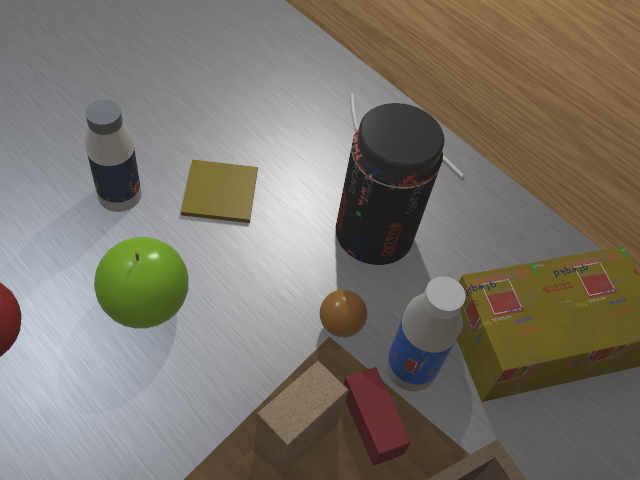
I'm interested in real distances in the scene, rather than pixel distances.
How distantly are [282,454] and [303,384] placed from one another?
0.178 ft

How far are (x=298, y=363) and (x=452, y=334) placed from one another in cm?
15.0

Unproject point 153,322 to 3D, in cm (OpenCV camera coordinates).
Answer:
(-14.1, 7.0, 62.3)

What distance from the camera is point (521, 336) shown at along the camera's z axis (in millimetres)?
615

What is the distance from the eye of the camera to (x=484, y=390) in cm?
63.8

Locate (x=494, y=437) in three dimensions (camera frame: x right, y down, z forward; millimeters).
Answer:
(149, 169, 631)

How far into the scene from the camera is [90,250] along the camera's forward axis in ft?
2.287

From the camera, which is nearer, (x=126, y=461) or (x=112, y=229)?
(x=126, y=461)

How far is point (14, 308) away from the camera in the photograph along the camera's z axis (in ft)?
1.983

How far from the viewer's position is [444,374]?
0.660 meters

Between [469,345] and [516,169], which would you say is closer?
[469,345]

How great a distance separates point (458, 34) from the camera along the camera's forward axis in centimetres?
91.9

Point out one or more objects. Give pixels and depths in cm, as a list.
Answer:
- tile (220,191): 74.4 cm
- jar (388,182): 61.1 cm

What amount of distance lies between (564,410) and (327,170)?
0.333 m

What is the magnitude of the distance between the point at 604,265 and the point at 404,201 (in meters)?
0.196

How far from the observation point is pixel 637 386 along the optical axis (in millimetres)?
673

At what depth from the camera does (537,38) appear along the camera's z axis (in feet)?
2.734

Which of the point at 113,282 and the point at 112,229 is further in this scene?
the point at 112,229
